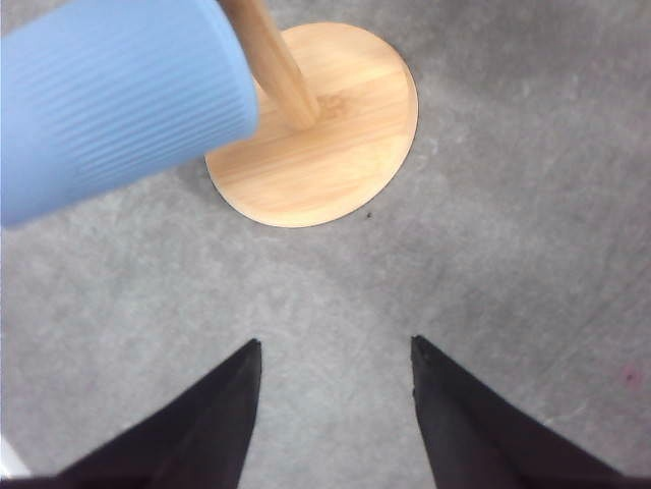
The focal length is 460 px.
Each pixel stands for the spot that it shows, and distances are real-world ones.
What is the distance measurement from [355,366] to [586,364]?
4.61 inches

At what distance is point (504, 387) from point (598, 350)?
0.049m

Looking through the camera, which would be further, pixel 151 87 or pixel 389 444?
pixel 389 444

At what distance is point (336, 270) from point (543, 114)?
153mm

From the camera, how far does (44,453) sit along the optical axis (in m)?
0.298

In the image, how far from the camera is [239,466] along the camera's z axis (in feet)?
0.343

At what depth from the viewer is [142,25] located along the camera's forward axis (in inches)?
5.63

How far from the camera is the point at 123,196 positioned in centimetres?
34.5

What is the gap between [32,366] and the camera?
1.055 ft

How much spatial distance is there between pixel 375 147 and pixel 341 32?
0.092 m

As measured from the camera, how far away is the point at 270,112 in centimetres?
31.1

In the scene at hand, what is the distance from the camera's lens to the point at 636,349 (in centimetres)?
22.4

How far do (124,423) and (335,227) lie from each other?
0.180 metres

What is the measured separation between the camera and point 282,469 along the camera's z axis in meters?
0.254

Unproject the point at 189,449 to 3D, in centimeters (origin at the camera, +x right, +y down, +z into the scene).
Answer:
(-2.4, 3.4, 7.6)

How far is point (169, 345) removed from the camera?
0.972 feet

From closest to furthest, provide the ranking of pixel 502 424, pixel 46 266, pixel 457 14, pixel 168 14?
1. pixel 502 424
2. pixel 168 14
3. pixel 457 14
4. pixel 46 266

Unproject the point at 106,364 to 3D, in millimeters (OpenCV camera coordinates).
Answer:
(-151, 80, 305)

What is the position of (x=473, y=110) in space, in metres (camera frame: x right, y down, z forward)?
(0.086, -0.082, 0.285)

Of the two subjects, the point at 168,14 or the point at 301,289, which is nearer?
the point at 168,14

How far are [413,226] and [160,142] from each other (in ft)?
0.520

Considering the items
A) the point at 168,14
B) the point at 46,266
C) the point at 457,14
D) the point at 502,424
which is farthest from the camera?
the point at 46,266
